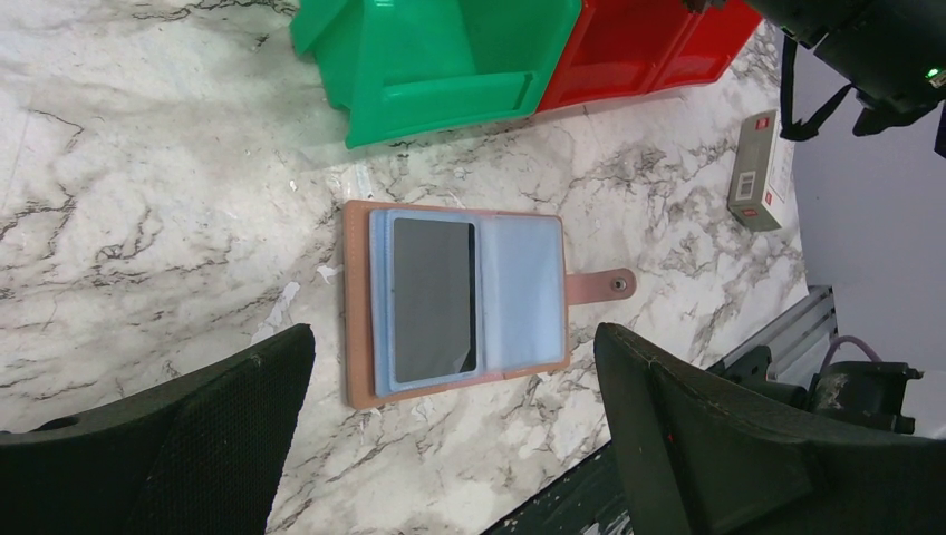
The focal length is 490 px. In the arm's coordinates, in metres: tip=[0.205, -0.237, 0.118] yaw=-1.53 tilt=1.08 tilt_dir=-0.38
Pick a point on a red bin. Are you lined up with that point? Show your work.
Red bin: pixel (645, 47)
Spot straight below the gripper: (324, 323)
Offset right in the picture ≈ 0.207 m
Offset up in the picture ≈ 0.189 m
Picture right, in the arm's axes = (cos(yaw), sin(yaw)) = (cos(-1.53), sin(-1.53)) = (0.041, -0.999)
Picture up, in the arm's axes = (-sin(yaw), cos(yaw)) = (0.999, 0.041)
Move = offset right · picture right + offset up · picture up = 0.207 · (0.041, -0.999) + 0.189 · (0.999, 0.041) = (0.197, -0.199) m
Goal = tip + move = (0.205, -0.237) + (0.197, -0.199) = (0.402, -0.436) m
Length of the move = √(0.197² + (-0.199)²) = 0.280 m
Lined up (within 0.02 m)? 0.280 ≥ 0.02, so no
